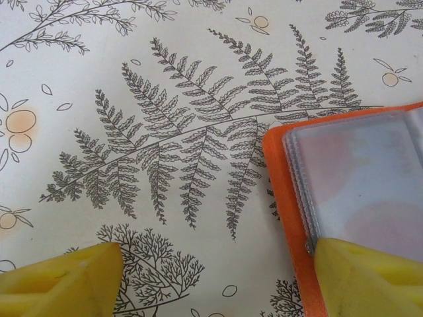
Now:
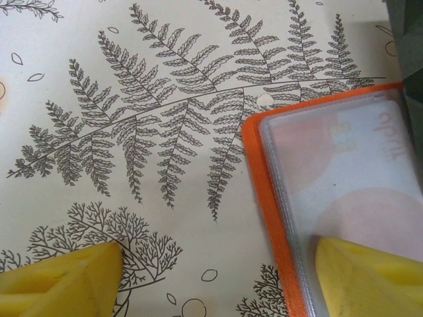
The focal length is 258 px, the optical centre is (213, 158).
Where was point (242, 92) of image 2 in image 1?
[256, 120]
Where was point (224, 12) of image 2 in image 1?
[237, 46]
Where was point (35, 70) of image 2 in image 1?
[63, 100]
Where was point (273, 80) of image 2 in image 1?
[283, 108]
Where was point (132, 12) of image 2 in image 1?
[153, 46]
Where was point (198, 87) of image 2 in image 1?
[215, 115]
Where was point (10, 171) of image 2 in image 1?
[42, 195]
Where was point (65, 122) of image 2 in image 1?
[93, 149]
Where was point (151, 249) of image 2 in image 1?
[175, 268]
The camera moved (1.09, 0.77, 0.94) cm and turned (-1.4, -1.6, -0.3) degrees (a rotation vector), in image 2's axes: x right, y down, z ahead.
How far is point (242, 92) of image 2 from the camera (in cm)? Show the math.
Same point in image 1: (256, 120)
Lens distortion: small
Corrected for the turn = (256, 120) rotated by (1.4, 1.6, 0.3) degrees = (264, 114)
Parallax in x = 264 − 242 = 22 px
Pixels from centre = 264 − 213 = 51 px
Depth = (focal length × move right − pixels from centre × move ahead) / parallax = (258 × 1.09 − 51 × 0.94) / 22 = (281.22 − 47.94) / 22 = 233.28 / 22 = 10.6 cm
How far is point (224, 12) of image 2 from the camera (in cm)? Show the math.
Same point in image 1: (237, 46)
Lens distortion: small
Corrected for the turn = (237, 46) rotated by (1.4, 1.6, 0.3) degrees = (245, 38)
Parallax in y = 38 − 12 = 26 px
Pixels from centre = 38 − 158 = -120 px
Depth = (focal length × move down − pixels from centre × move ahead) / parallax = (258 × 0.77 − (-120) × 0.94) / 26 = (198.66 − (-112.8)) / 26 = 311.46 / 26 = 12.0 cm
